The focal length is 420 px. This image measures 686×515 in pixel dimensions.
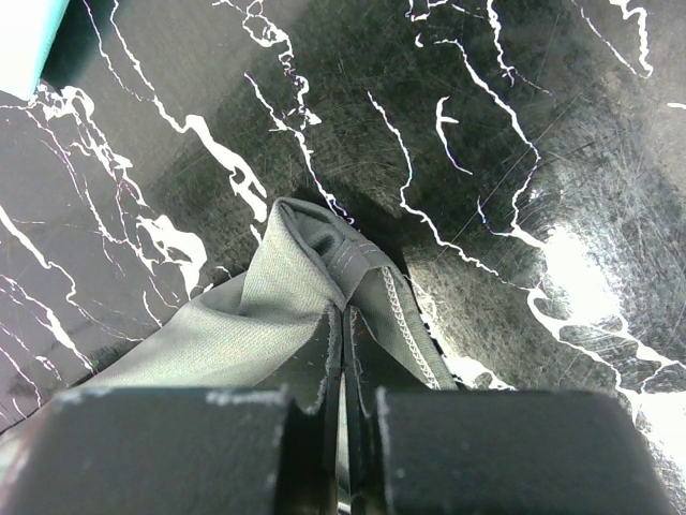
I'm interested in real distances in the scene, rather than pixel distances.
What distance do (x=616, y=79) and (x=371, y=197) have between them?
86mm

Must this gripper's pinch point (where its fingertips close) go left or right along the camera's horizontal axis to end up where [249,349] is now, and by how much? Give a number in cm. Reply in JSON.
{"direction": "left", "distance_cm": 4.2}

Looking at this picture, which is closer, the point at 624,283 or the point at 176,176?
the point at 624,283

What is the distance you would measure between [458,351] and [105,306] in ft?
0.637

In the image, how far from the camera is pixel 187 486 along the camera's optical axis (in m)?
0.030

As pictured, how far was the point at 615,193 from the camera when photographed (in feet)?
0.444

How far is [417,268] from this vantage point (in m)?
0.168

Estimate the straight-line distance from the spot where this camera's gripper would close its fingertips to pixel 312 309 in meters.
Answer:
0.022

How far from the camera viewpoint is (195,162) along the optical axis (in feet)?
0.592

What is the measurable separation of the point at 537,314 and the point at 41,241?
257 millimetres

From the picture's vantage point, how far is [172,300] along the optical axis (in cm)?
21.8

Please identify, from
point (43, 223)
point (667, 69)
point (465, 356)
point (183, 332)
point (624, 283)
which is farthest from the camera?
point (43, 223)

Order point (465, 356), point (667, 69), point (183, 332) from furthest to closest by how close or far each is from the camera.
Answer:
point (183, 332), point (465, 356), point (667, 69)

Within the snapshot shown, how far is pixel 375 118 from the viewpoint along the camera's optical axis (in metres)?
0.150

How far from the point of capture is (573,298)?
0.501 feet

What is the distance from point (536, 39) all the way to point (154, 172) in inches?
6.29

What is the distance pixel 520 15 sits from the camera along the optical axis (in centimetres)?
12.5

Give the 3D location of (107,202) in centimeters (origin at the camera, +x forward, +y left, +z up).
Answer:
(20.5, 11.8, 2.9)

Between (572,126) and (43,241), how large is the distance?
0.263 meters

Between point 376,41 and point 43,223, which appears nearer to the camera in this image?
point 376,41

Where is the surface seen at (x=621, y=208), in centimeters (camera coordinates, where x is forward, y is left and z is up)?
(13.6, -9.0, 1.8)

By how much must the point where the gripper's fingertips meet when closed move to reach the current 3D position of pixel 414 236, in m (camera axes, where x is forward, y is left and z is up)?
(0.013, -0.028, 0.029)

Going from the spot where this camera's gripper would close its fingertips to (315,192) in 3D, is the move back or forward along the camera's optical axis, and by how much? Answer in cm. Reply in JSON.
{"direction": "forward", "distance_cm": 1.9}

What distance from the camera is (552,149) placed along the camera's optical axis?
0.136 meters

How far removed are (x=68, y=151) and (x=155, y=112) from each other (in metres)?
0.060

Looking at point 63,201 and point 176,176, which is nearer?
point 176,176

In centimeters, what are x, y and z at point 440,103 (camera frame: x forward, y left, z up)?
(14.1, -3.1, 5.3)
